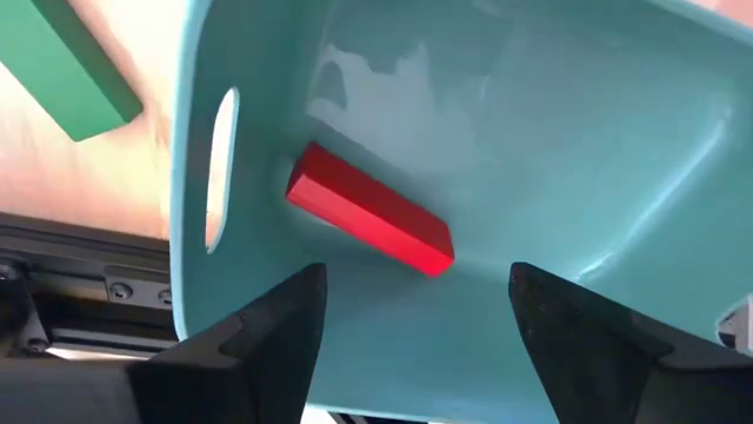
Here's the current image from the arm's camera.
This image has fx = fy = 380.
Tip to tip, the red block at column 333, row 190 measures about 3.1 inches.
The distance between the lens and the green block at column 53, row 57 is 4.8 inches.
